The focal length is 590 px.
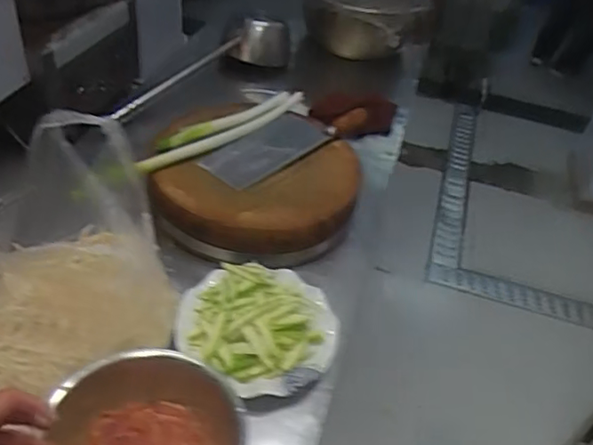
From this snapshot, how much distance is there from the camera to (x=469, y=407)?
5.559 ft

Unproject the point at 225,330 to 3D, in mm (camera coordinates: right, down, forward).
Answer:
(-96, 146, 795)

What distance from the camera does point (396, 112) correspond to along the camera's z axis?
1.35m

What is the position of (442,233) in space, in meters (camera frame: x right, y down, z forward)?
(0.582, 0.044, 2.340)

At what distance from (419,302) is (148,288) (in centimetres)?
145.0

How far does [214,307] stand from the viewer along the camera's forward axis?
822 millimetres

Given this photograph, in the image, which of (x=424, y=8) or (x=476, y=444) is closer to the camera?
(x=424, y=8)

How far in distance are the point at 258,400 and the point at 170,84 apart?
0.79 metres

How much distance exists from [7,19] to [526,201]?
2.15m

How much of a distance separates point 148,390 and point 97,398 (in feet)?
0.20

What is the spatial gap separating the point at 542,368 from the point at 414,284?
19.67 inches

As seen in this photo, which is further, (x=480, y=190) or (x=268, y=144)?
(x=480, y=190)

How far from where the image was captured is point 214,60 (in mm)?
1459

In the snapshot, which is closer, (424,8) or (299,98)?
(299,98)

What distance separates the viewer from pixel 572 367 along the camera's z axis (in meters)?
1.82

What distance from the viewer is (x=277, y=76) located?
1.40m

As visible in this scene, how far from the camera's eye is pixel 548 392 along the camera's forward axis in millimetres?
1751

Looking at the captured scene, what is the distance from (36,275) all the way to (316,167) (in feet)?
1.61

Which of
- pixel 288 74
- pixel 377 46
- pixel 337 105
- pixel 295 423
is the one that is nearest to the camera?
pixel 295 423

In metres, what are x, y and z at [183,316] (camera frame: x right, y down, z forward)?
(-0.163, 0.135, 0.850)

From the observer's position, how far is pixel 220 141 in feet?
3.48

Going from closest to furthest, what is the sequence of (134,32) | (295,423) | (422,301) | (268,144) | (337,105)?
(295,423) < (268,144) < (337,105) < (422,301) < (134,32)

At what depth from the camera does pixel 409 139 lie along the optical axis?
2866mm
